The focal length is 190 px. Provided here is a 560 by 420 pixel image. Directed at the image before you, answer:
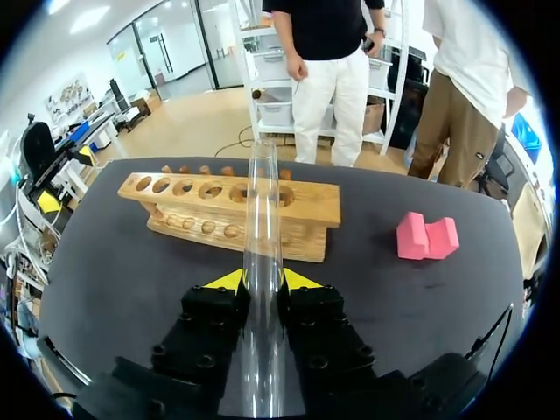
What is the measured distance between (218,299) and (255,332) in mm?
31

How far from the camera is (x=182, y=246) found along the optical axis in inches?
8.41

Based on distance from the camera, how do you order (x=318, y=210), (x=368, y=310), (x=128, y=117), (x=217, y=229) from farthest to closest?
(x=128, y=117)
(x=217, y=229)
(x=368, y=310)
(x=318, y=210)

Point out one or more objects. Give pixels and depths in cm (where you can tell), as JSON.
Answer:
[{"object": "wooden six-hole rack", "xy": [308, 217], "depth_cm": 12.4}, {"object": "clear test tube", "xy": [263, 206]}]

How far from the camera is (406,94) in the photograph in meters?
0.98

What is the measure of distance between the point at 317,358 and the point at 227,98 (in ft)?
9.98

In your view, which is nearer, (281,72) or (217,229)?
(217,229)

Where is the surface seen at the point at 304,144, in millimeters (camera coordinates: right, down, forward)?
(224, -370, 1101)

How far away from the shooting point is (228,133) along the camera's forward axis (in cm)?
181.0

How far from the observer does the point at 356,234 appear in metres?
0.20

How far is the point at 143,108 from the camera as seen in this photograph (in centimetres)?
267.3

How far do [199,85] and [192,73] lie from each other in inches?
29.56

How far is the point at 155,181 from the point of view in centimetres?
16.8

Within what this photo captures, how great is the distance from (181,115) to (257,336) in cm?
301.0

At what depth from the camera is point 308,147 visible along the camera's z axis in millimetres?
1107

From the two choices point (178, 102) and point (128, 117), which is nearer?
point (128, 117)

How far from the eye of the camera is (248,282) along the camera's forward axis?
9.0cm

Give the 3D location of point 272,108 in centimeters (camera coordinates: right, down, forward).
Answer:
(2.8, -75.5, 131.9)
